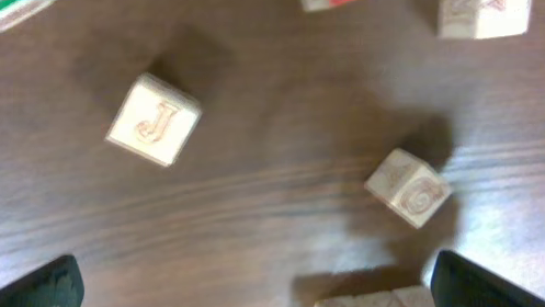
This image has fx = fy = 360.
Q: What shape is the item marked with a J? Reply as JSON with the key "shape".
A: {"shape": "cube"}
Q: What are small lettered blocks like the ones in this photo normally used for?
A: Playing and learning letters
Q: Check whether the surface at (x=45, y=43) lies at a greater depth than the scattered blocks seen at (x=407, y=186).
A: nope
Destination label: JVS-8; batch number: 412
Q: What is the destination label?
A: JVS-8
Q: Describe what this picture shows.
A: Several small, light-coloured blocks lie scattered on a shiny brown wood-look surface, with dark gripper tips at the bottom corners.
